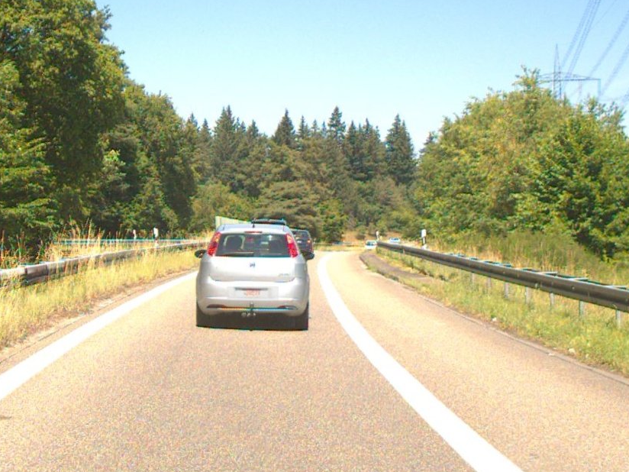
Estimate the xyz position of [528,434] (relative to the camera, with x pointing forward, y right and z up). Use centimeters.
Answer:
(954, 160, -142)

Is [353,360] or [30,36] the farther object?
[30,36]

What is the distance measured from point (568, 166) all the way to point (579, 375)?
43.6 m

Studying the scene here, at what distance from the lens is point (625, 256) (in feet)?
156

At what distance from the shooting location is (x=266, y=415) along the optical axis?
9947 millimetres

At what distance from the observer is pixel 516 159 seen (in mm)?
62083

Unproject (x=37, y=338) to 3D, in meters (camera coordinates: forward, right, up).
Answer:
(15.31, -3.48, -1.24)

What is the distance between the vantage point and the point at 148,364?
13119 mm

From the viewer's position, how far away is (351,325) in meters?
19.2

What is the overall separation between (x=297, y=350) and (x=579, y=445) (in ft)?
20.9

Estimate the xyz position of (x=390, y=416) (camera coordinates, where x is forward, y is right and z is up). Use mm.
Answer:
(10143, 609, -1393)

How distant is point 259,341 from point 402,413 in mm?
5941

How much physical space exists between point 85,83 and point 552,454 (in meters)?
34.0

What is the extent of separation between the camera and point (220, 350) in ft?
48.5

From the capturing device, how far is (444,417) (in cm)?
1025

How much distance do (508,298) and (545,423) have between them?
1400 centimetres

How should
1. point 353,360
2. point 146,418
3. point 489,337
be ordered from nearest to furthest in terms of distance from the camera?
point 146,418
point 353,360
point 489,337

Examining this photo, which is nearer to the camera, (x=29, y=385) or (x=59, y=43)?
(x=29, y=385)

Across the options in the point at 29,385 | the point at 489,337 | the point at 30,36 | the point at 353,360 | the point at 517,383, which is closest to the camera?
the point at 29,385

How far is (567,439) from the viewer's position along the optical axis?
9402 millimetres

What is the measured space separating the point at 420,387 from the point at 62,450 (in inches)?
187

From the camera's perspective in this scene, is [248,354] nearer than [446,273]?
Yes

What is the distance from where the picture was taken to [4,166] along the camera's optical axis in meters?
35.5
